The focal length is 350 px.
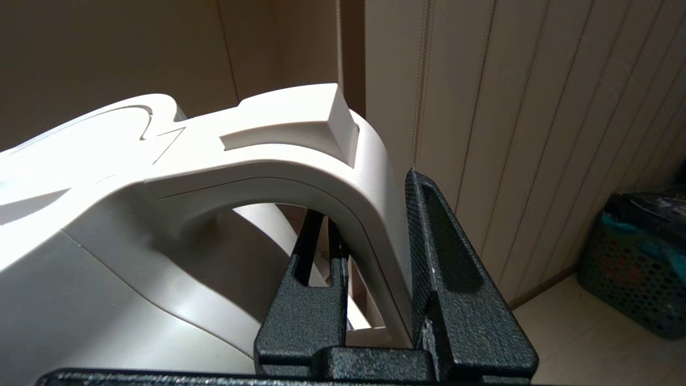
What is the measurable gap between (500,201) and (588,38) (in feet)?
1.12

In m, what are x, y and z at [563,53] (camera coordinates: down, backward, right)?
(-0.240, -0.578, 0.370)

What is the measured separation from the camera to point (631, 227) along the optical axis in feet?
3.12

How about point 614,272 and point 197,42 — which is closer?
point 197,42

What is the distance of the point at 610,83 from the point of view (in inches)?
27.20

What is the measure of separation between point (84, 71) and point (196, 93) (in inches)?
3.67

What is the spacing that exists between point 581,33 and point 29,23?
2.382ft

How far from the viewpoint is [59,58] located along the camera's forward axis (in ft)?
0.96

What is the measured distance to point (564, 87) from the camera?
632 millimetres

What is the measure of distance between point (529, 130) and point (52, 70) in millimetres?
709

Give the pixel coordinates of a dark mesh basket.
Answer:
(638, 267)

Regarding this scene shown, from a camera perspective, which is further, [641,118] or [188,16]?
[641,118]

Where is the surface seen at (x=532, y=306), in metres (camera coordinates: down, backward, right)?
(0.388, -1.194, 0.653)

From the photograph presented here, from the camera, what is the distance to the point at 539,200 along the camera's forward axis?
2.771 feet

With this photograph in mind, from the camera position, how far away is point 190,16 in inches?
12.41

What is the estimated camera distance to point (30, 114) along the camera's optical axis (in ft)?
1.00

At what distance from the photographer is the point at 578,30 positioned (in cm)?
56.2
